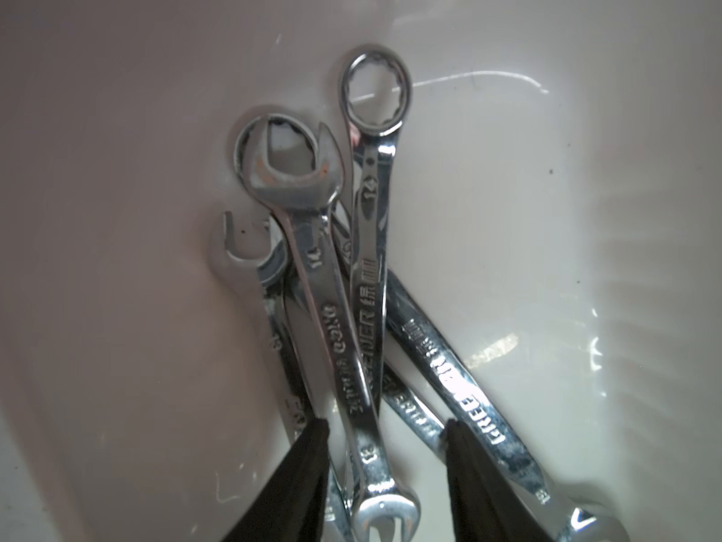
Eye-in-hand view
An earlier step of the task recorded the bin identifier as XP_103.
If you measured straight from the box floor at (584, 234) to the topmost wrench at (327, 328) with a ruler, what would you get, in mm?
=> 101 millimeters
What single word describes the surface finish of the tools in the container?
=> Shiny
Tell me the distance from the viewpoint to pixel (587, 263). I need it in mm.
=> 110 millimeters
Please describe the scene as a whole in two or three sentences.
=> The view looks down into a light-coloured container holding a small, overlapping pile of silver wrenches. Two black gripper fingers extend into view from the bottom edge. The rest of the container's floor is largely empty, with a few bright reflections.
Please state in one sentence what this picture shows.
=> Several shiny metal wrenches lie in a pile inside a pale, smooth container, with two dark gripper fingers visible at the lower edge.
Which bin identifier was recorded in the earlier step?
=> XP_103
